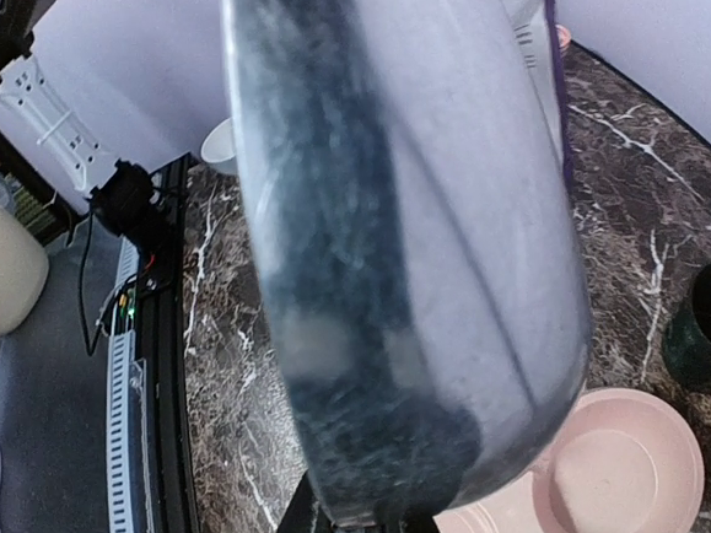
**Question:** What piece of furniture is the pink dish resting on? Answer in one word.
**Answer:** Table

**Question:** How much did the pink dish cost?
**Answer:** I can't tell the price of the pink dish from the photo.

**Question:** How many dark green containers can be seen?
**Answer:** Just one

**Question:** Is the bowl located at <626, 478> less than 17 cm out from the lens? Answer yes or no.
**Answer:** No.

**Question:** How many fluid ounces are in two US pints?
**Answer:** 32 fluid ounces

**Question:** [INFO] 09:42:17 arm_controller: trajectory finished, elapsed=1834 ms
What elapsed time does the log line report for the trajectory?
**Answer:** The log line reports an elapsed time of 1834 ms.

